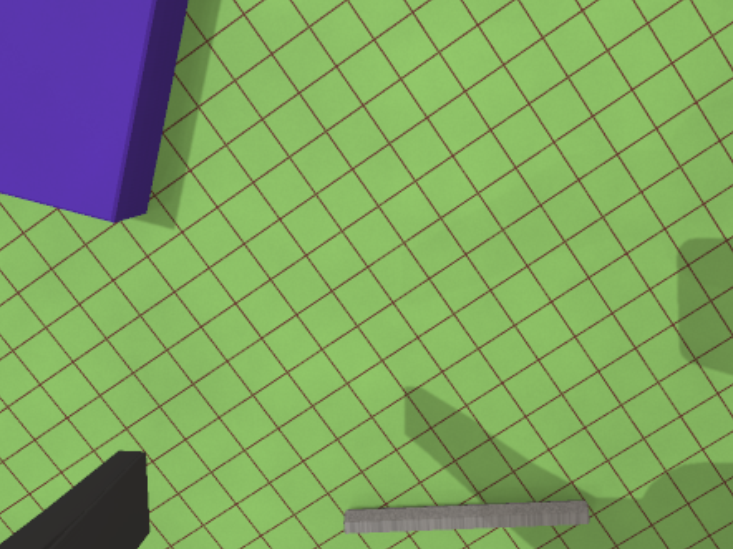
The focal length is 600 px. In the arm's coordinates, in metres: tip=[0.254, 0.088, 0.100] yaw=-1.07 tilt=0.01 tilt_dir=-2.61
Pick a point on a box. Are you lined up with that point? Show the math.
Box: at (43, 38)
Where the gripper would land: (448, 328)
Offset right in the image ≈ -0.115 m
Offset up in the image ≈ 0.088 m
Image right, in the arm's axes = (cos(yaw), sin(yaw)) = (cos(-1.07), sin(-1.07)) = (0.480, -0.877)
Image up, in the arm's axes = (-sin(yaw), cos(yaw)) = (0.877, 0.480)
Move = offset right * image right + offset up * image up = -0.115 * (0.480, -0.877) + 0.088 * (0.877, 0.480) = (0.022, 0.143) m
New position = tip + move = (0.254, 0.088) + (0.022, 0.143) = (0.276, 0.231) m
Distance to move = sqrt(0.022^2 + 0.143^2) = 0.145 m
Lined up (within 0.02 m)? 0.145 >= 0.02, so no
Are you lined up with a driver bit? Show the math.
Driver bit: at (466, 516)
Where the gripper would land: (448, 328)
Offset right in the image ≈ 0.007 m
Offset up in the image ≈ -0.063 m
Image right, in the arm's axes = (cos(yaw), sin(yaw)) = (cos(-1.07), sin(-1.07)) = (0.480, -0.877)
Image up, in the arm's axes = (-sin(yaw), cos(yaw)) = (0.877, 0.480)
Move = offset right * image right + offset up * image up = 0.007 * (0.480, -0.877) + (-0.063) * (0.877, 0.480) = (-0.052, -0.036) m
New position = tip + move = (0.254, 0.088) + (-0.052, -0.036) = (0.202, 0.052) m
Distance to move = sqrt((-0.052)^2 + (-0.036)^2) = 0.063 m
Lined up (within 0.02 m)? 0.063 >= 0.02, so no
